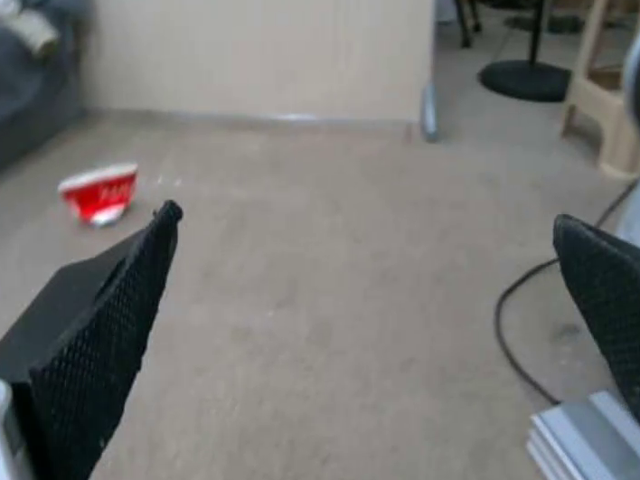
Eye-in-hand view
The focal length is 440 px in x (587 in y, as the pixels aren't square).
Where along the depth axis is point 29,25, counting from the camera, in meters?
1.197 m.
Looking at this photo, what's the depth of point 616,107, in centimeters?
111.4 cm.
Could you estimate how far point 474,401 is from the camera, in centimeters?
60.1 cm.
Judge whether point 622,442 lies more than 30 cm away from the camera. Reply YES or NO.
YES.
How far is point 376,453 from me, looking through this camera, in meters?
0.539 m.
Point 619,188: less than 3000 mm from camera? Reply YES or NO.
YES.
